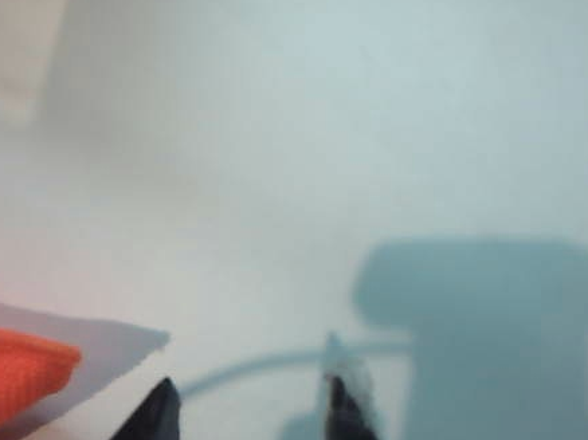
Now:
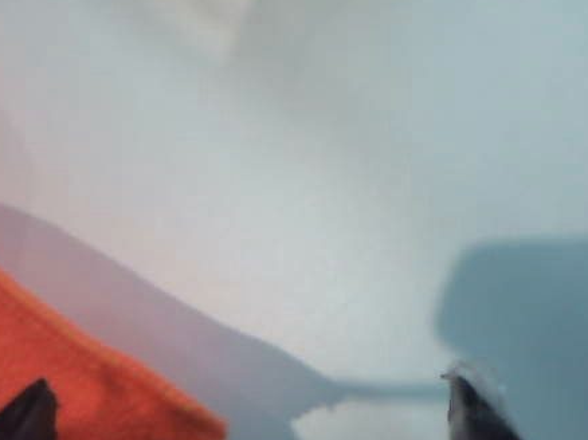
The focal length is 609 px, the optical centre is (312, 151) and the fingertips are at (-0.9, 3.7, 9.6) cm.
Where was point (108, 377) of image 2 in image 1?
out of view
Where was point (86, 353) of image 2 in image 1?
out of view
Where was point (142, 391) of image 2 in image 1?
[17, 348]
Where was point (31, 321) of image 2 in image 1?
out of view
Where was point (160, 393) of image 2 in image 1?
[29, 344]
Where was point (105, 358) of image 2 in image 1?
out of view
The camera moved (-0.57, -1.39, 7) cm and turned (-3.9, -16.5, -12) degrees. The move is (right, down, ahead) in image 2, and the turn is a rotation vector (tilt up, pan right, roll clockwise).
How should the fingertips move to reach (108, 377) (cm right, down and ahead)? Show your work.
Same point in image 1: out of view, so can't triangulate
Depth ≈ 12.0 cm
Right of the camera = (x - centre x) × depth / focal length = (108 - 312) × 12.0 / 609 = -4.0 cm
Down from the camera = (y - centre y) × depth / focal length = (377 - 151) × 12.0 / 609 = 4.5 cm
Offset = (right, down, depth) - fingertips = (-4.0, 4.5, 12.0) - (-0.9, 3.7, 9.6) = (-3.1, 0.8, 2.4) cm
Between the fingers? no
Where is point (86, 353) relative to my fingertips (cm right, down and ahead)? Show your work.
Same point in image 1: out of view, so can't triangulate
Depth ≈ 12.2 cm
Right of the camera = (x - centre x) × depth / focal length = (86 - 312) × 12.2 / 609 = -4.5 cm
Down from the camera = (y - centre y) × depth / focal length = (353 - 151) × 12.2 / 609 = 4.0 cm
Offset = (right, down, depth) - fingertips = (-4.5, 4.0, 12.2) - (-0.9, 3.7, 9.6) = (-3.6, 0.3, 2.6) cm
Between the fingers? no
